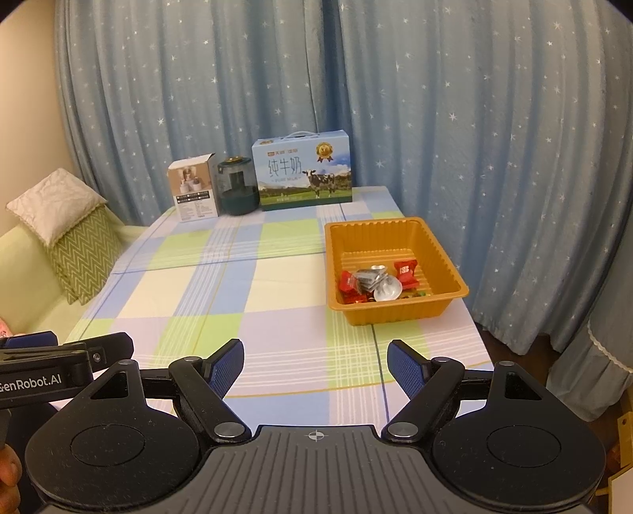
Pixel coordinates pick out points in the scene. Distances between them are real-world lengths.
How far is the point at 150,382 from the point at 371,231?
0.579 metres

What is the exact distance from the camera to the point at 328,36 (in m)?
0.735

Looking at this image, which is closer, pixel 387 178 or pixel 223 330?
pixel 223 330

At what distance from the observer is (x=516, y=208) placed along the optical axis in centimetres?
93.9

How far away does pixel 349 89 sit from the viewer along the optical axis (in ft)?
2.644

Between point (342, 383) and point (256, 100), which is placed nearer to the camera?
point (342, 383)

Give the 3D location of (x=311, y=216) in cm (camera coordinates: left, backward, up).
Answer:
(1.2, -80.0, 15.6)

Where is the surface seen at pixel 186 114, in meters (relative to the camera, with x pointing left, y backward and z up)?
(0.540, -1.022, 0.668)

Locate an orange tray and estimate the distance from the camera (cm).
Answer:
[447,269], 46.5 cm

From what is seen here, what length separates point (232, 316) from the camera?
50.8 centimetres

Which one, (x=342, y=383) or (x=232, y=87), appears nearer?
(x=342, y=383)

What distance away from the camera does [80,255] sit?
3.529 ft

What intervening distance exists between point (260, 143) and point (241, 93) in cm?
34.2

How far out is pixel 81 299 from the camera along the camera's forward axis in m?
1.097

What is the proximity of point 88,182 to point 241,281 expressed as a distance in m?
1.487

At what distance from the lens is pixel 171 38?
0.807 meters

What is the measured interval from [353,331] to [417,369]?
14.28 inches

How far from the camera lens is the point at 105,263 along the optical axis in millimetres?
1187
